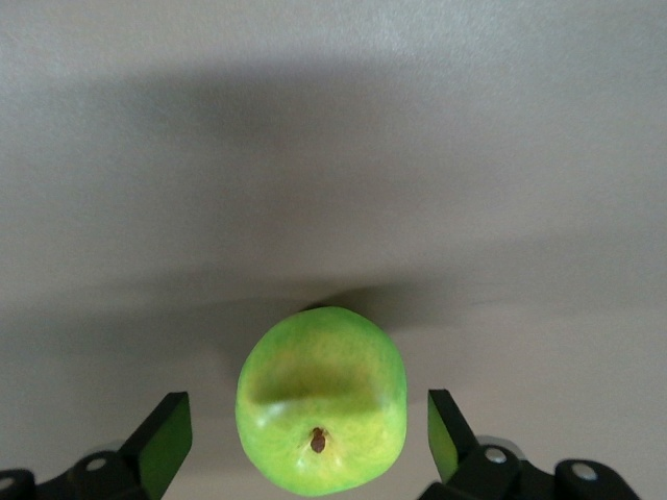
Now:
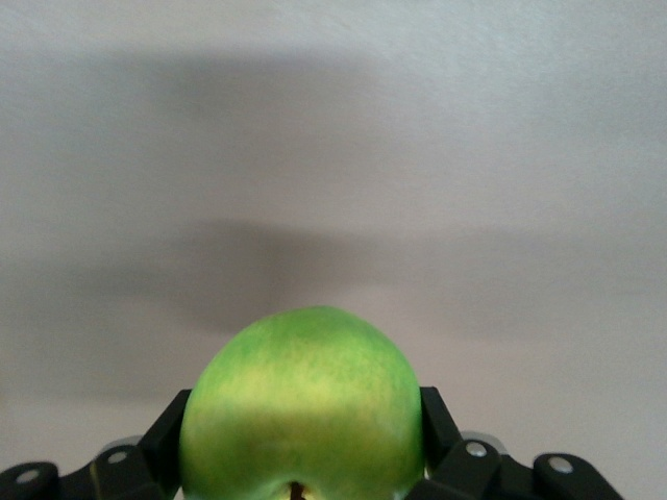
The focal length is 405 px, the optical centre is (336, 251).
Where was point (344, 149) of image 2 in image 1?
[66, 180]
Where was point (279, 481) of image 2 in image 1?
moved
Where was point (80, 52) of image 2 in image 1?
out of view
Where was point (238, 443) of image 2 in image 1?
moved
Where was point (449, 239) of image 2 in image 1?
[229, 265]
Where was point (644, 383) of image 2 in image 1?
[536, 403]
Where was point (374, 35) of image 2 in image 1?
[40, 38]
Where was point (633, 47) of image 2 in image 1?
out of view
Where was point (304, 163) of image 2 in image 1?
[30, 202]
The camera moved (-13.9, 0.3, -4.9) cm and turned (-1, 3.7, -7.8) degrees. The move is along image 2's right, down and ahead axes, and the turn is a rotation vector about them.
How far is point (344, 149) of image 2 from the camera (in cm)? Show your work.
In image 1: (66, 180)
Lens distortion: small
With the camera's turn undone = (66, 180) rotated by (1, -3.7, 7.8) degrees = (39, 130)
Parallax in x = 39 − 344 = -305 px
Pixels from centre = 39 − 336 = -297 px
Depth = (focal length × move right − pixels from centre × move ahead) ÷ parallax = (405 × (-13.9) − (-297) × (-4.9)) ÷ (-305) = (-5629.5 − 1455.3) ÷ (-305) = -7084.8 ÷ (-305) = 23.2 cm
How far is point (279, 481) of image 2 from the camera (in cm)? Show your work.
In image 1: it moved, so can't triangulate
Estimated depth ≈ 11.0 cm
